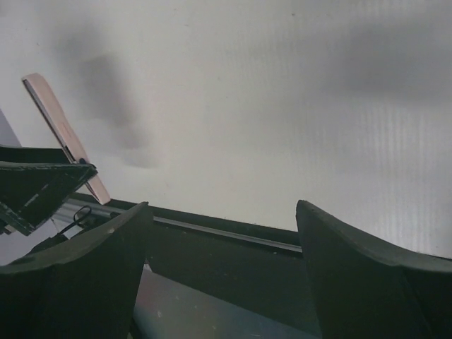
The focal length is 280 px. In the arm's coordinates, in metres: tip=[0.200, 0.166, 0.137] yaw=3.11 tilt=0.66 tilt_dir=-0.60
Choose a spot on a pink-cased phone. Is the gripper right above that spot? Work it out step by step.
Pink-cased phone: at (41, 93)
Spot straight below the gripper: (305, 129)
Offset right in the picture ≈ -0.243 m
Offset up in the picture ≈ 0.018 m
Picture right, in the arm's axes = (cos(yaw), sin(yaw)) = (cos(3.11), sin(3.11)) = (-1.000, 0.032)
Picture up, in the arm's axes = (-sin(yaw), cos(yaw)) = (-0.032, -1.000)
Move = offset right × picture right + offset up × picture up = -0.243 × (-1.000, 0.032) + 0.018 × (-0.032, -1.000) = (0.242, -0.026) m
Goal = tip + move = (0.200, 0.166) + (0.242, -0.026) = (0.442, 0.140) m
Distance to move = √(0.242² + (-0.026)²) = 0.243 m
Lined up (within 0.02 m)? 0.243 ≥ 0.02, so no
